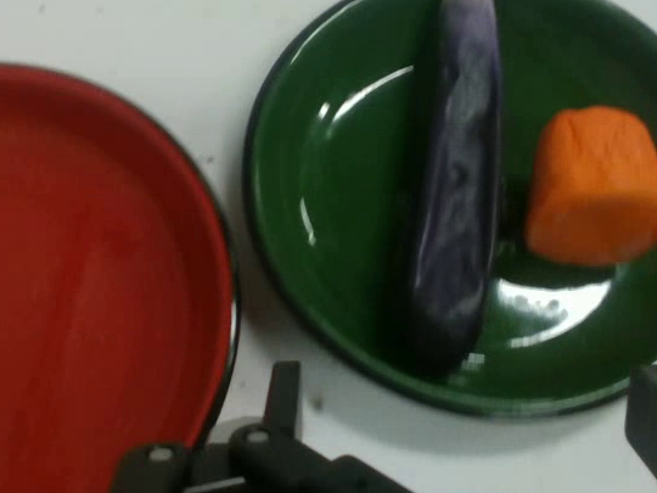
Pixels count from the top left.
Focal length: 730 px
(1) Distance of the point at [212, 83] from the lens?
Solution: 37.7 cm.
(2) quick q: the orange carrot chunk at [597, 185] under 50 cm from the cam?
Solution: Yes.
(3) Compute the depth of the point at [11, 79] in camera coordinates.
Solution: 33.6 cm.
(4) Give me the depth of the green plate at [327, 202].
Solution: 35.0 cm.
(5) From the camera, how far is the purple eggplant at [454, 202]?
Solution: 30.7 cm.
